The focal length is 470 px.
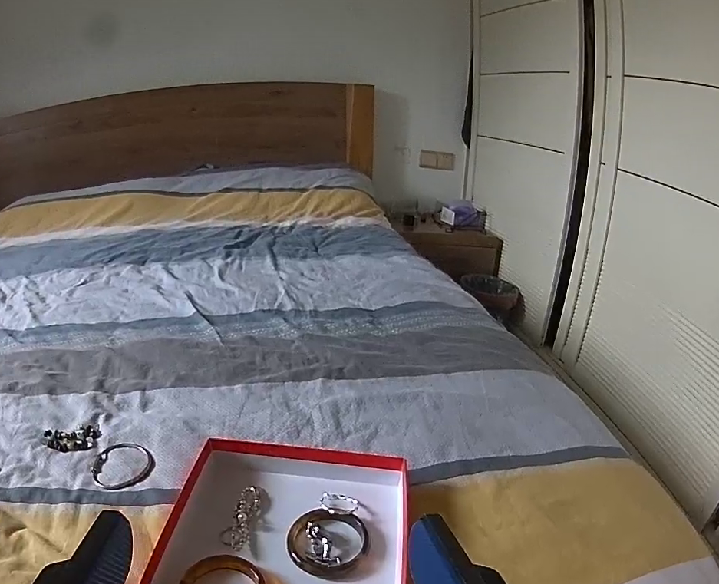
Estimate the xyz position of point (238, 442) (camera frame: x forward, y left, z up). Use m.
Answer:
(0.451, 0.122, -0.151)

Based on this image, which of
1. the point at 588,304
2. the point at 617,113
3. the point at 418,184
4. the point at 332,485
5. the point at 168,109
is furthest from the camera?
the point at 418,184

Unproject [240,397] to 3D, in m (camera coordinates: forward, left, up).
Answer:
(0.572, 0.149, -0.132)

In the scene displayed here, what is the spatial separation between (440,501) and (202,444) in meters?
0.27

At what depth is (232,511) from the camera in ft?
1.32

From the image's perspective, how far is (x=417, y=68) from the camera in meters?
2.02

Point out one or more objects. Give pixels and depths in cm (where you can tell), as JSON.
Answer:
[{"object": "wooden headboard", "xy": [152, 141], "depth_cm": 178.9}, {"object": "dark bangle", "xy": [328, 539]}, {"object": "ring", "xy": [339, 502]}, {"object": "nightstand", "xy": [452, 241], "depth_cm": 192.6}, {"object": "dark bead bracelet", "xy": [70, 440]}, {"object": "silver bangle", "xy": [121, 463]}]

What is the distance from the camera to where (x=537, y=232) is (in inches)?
67.88

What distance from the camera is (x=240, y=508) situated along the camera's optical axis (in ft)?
1.33

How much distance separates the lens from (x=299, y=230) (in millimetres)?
1427

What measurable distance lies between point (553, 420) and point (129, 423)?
551 mm

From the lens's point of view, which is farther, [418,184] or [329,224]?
[418,184]

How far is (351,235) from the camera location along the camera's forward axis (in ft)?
4.57

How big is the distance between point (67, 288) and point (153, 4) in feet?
4.77

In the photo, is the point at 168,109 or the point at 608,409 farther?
the point at 168,109

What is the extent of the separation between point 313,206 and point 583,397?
3.650 feet

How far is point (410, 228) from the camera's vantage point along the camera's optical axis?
1.93 m

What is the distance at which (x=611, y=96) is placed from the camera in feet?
4.12
